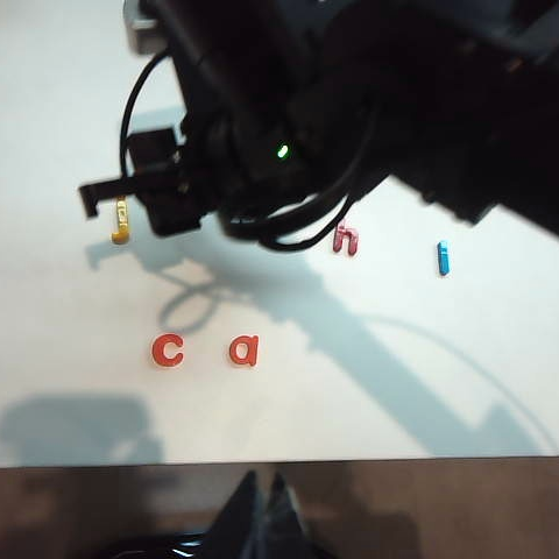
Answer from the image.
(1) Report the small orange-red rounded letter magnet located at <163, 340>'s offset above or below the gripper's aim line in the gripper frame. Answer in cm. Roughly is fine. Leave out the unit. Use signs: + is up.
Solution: -15
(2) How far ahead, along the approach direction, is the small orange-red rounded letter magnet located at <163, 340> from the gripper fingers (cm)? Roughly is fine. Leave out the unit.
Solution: 26
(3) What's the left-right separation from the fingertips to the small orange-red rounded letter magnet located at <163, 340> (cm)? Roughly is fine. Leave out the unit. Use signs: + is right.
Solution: -11
